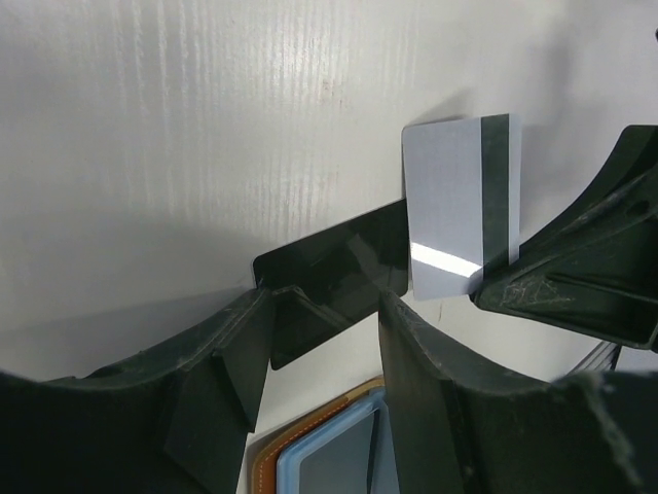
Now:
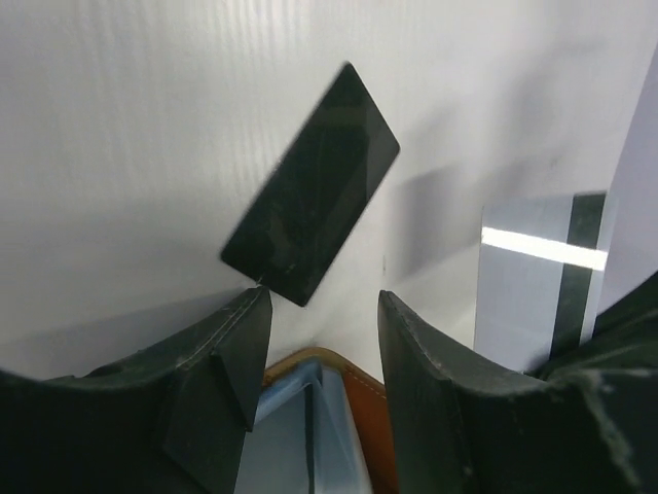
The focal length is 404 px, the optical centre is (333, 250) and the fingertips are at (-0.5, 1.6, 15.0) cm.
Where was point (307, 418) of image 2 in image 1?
[372, 440]
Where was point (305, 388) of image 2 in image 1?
[374, 412]
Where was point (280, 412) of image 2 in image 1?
[349, 433]
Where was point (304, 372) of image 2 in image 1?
[375, 397]
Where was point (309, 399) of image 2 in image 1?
[376, 423]
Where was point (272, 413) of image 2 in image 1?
[343, 433]
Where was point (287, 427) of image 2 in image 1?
[354, 448]
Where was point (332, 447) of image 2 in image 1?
[389, 466]
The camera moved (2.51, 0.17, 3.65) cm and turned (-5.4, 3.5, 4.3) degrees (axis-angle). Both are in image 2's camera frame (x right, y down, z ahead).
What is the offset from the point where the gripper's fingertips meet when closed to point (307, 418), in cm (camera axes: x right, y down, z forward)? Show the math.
In image 1: (372, 440)
Lens distortion: small
With the camera's turn undone = (372, 440) rotated by (5.4, -3.5, -4.3) degrees = (358, 392)
Parallax in x = 358 - 307 = 51 px
Pixels from centre = 358 - 333 = 25 px
Depth = (focal length * move right - pixels from centre * move ahead) / parallax = (404 * 2.51 - 25 * 3.65) / 51 = (1014.04 - 91.25) / 51 = 922.79 / 51 = 18.1 cm
Right of the camera = (x - centre x) * depth / focal length = (307 - 333) * 18.1 / 404 = -1.2 cm
Down from the camera = (y - centre y) * depth / focal length = (418 - 250) * 18.1 / 404 = 7.5 cm
Offset = (right, down, depth) - fingertips = (-1.2, 7.5, 18.1) - (-0.5, 1.6, 15.0) = (-0.7, 5.9, 3.1) cm
Between the fingers? no
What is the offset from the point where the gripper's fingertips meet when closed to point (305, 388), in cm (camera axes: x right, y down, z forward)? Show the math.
In image 1: (374, 412)
Lens distortion: small
With the camera's turn undone = (374, 412) rotated by (5.4, -3.5, -4.3) degrees = (358, 366)
Parallax in x = 358 - 305 = 53 px
Pixels from centre = 358 - 333 = 25 px
Depth = (focal length * move right - pixels from centre * move ahead) / parallax = (404 * 2.51 - 25 * 3.65) / 53 = (1014.04 - 91.25) / 53 = 922.79 / 53 = 17.4 cm
Right of the camera = (x - centre x) * depth / focal length = (305 - 333) * 17.4 / 404 = -1.2 cm
Down from the camera = (y - centre y) * depth / focal length = (388 - 250) * 17.4 / 404 = 5.9 cm
Offset = (right, down, depth) - fingertips = (-1.2, 5.9, 17.4) - (-0.5, 1.6, 15.0) = (-0.7, 4.3, 2.4) cm
Between the fingers? no
